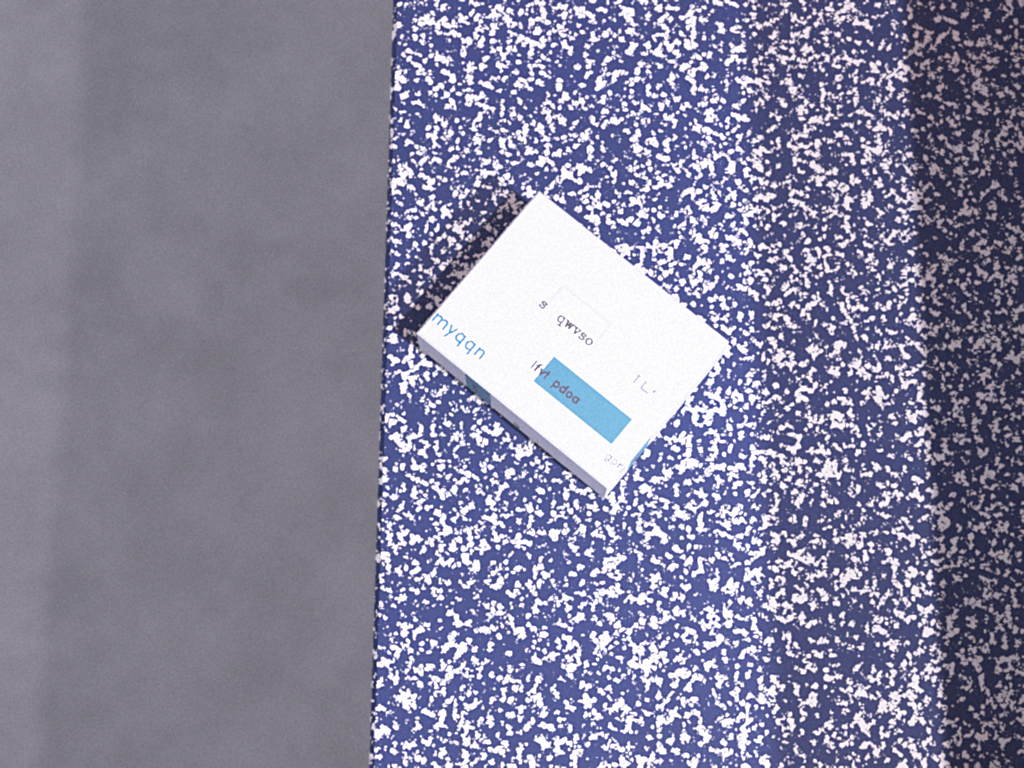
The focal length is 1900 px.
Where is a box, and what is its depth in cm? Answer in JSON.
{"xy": [571, 343], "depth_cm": 67.9}
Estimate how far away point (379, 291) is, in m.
1.41
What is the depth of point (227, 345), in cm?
140.0
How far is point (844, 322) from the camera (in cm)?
70.7
